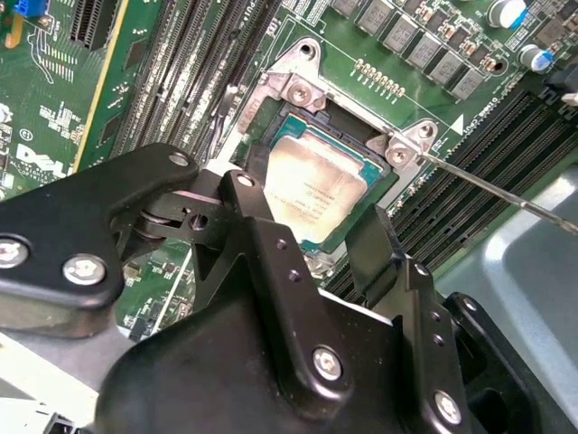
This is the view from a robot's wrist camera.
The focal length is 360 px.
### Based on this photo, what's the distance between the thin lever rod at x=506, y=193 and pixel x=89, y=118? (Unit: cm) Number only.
12.5

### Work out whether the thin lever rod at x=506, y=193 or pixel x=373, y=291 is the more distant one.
pixel x=373, y=291

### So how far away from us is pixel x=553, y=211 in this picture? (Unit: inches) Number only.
6.1

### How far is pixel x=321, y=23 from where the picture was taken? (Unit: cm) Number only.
12.1

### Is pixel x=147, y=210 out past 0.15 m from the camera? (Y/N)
N

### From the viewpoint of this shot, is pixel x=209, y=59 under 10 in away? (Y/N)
Y

